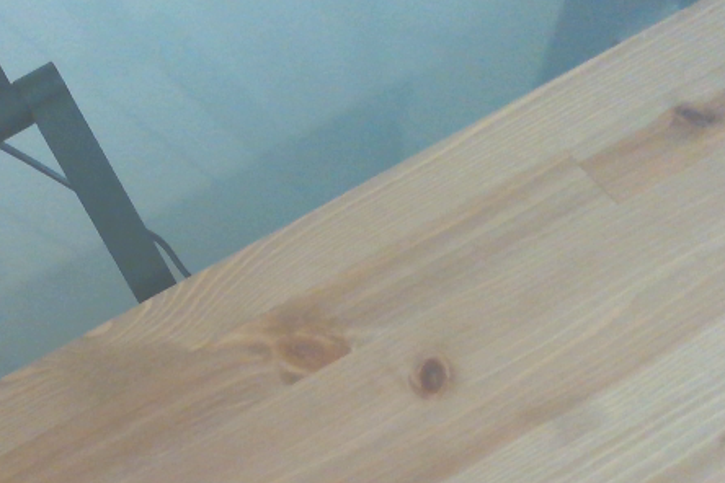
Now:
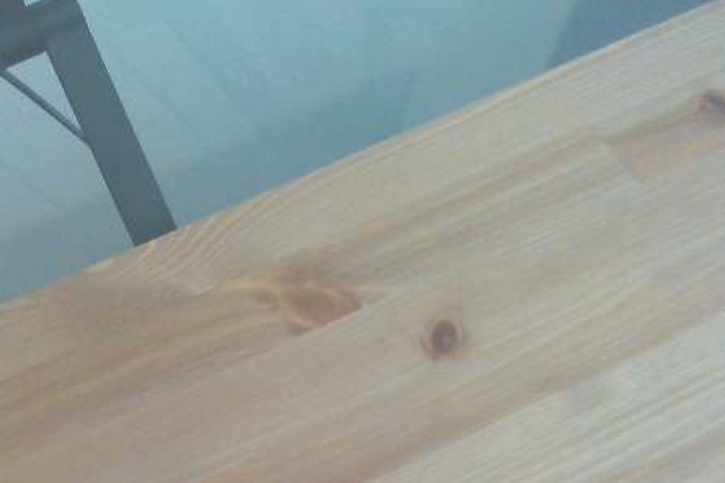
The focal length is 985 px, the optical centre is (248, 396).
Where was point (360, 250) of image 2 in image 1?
[346, 294]
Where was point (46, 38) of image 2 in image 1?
[33, 112]
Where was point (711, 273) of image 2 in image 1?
[691, 291]
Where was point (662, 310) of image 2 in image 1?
[644, 333]
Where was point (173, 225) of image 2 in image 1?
[171, 279]
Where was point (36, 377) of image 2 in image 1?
[47, 444]
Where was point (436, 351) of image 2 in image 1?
[425, 390]
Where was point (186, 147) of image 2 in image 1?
[189, 180]
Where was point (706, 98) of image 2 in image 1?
[678, 112]
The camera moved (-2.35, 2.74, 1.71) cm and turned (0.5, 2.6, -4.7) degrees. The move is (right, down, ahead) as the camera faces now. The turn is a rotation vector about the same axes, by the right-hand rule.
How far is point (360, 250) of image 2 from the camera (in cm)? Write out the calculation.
Match in image 1: (346, 294)
Lens distortion: small
With the camera's turn undone = (346, 294) rotated by (-0.5, -2.6, 4.7) degrees = (309, 310)
Disparity in y = 310 - 250 = 60 px
Pixels from centre = 310 - 396 = -86 px
Depth = (focal length * move down - pixels from centre * move ahead) / disparity = (985 * 2.74 - (-86) * 1.71) / 60 = (2698.9 - (-147.06)) / 60 = 2845.96 / 60 = 47.4 cm
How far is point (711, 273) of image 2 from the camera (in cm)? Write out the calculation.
Match in image 1: (691, 291)
Lens distortion: small
With the camera's turn undone = (691, 291) rotated by (-0.5, -2.6, 4.7) degrees = (645, 336)
Disparity in x = 645 - 711 = -66 px
Pixels from centre = 645 - 248 = 397 px
Depth = (focal length * move right - pixels from centre * move ahead) / disparity = (985 * (-2.35) - 397 * 1.71) / (-66) = (-2314.75 - 678.87) / (-66) = -2993.62 / (-66) = 45.4 cm
